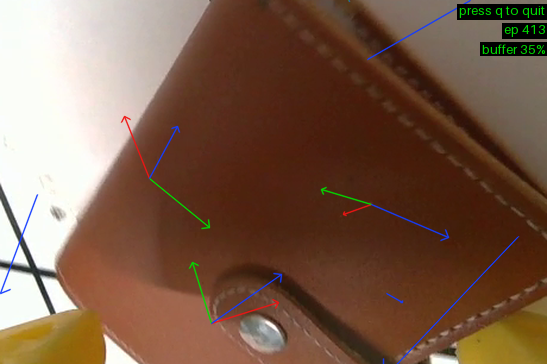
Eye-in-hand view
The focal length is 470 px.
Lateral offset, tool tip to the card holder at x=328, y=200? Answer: Right: 7 mm
